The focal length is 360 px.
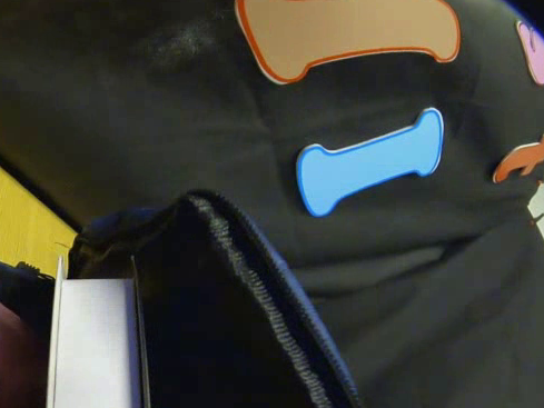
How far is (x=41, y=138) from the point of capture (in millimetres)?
267

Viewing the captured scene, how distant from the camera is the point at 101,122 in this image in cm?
27.2

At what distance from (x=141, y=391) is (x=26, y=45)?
27.0 centimetres

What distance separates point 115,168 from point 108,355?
254mm

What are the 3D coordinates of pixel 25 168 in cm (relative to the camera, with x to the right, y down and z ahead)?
(-23.2, -5.2, 28.7)

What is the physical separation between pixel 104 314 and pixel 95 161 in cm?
23.6

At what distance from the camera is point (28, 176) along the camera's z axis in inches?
11.61

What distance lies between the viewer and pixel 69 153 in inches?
11.31

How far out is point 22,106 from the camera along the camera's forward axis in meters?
0.238

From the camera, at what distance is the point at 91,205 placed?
341mm

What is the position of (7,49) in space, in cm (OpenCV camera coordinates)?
(-17.3, -15.1, 19.6)

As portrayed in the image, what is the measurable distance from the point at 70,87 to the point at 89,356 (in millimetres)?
240

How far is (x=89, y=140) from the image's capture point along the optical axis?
28.2cm

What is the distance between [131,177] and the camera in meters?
0.326

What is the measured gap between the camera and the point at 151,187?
34.1 centimetres

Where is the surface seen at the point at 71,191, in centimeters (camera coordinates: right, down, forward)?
(-20.0, -2.1, 32.2)

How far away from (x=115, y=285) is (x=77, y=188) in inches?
9.81
